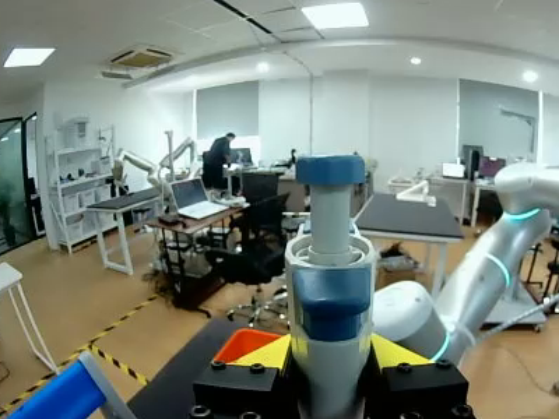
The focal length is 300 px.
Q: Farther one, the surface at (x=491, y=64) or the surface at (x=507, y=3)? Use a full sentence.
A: Comparing the surface at (x=491, y=64) with the surface at (x=507, y=3), the object at greater depth is the surface at (x=491, y=64).
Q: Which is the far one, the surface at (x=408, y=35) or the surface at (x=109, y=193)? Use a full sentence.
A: Of the surface at (x=408, y=35) and the surface at (x=109, y=193), the camera is farther from the surface at (x=109, y=193).
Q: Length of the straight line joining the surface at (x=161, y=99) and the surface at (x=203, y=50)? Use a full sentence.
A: The distance separating the surface at (x=161, y=99) and the surface at (x=203, y=50) is roughly 232 centimeters.
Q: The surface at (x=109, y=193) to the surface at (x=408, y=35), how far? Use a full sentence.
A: The real-world distance between the surface at (x=109, y=193) and the surface at (x=408, y=35) is approximately 498 centimeters.
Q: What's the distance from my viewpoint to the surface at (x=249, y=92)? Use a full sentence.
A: From the lens, the surface at (x=249, y=92) is about 561 centimeters away.
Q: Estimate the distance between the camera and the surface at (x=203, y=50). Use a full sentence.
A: From where the picture was taken, the surface at (x=203, y=50) is about 369 centimeters away.
